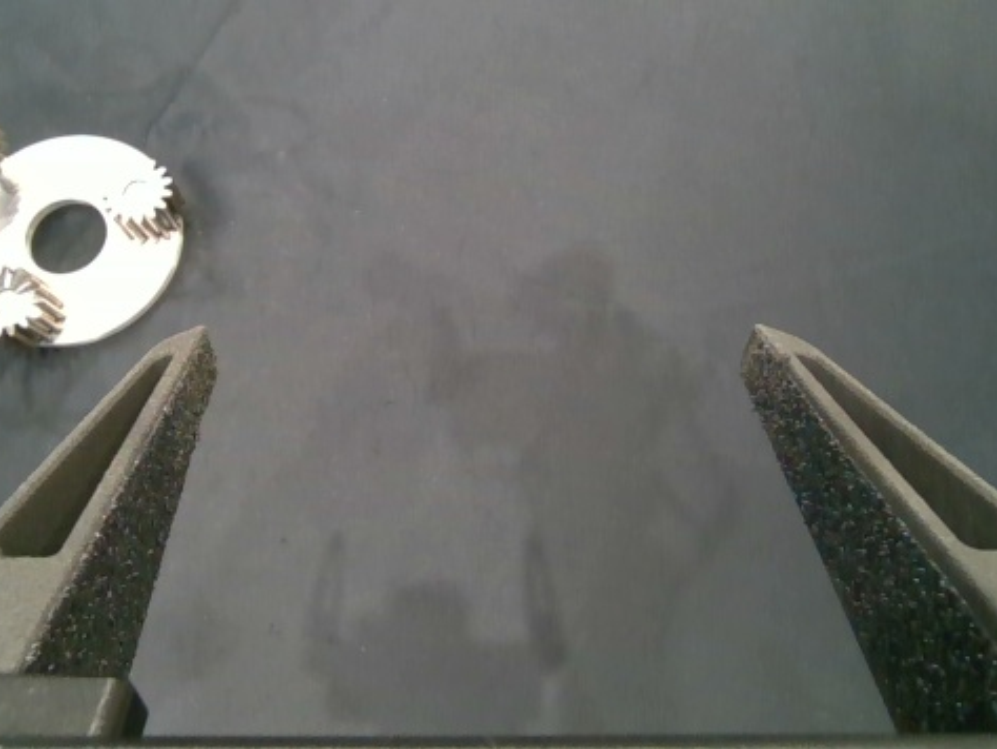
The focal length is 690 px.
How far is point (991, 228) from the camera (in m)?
0.418
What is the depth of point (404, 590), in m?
0.364
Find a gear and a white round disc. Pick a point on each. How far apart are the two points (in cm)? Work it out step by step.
Gear: at (15, 308), depth ≈ 40.2 cm
White round disc: at (72, 169), depth ≈ 42.9 cm
Offset across the image ≈ 9.3 cm
Depth offset = 42.9 - 40.2 = 2.7 cm
Total distance = √(offset across the image² + depth offset²) = √(9.3² + 2.7²) = 9.7 cm
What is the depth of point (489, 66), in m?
0.453
